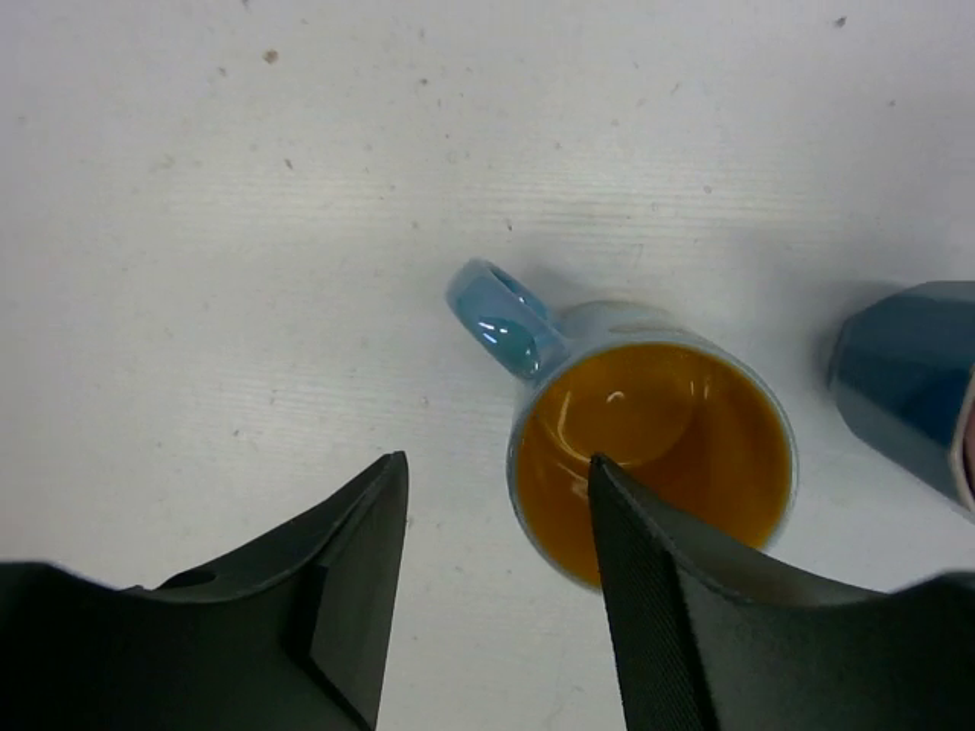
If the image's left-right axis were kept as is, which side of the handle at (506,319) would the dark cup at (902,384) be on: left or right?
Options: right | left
right
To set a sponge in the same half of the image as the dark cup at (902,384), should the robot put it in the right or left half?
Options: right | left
right
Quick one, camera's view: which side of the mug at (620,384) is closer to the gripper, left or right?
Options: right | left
left
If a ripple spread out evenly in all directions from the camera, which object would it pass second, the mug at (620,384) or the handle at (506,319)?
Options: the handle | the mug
the mug
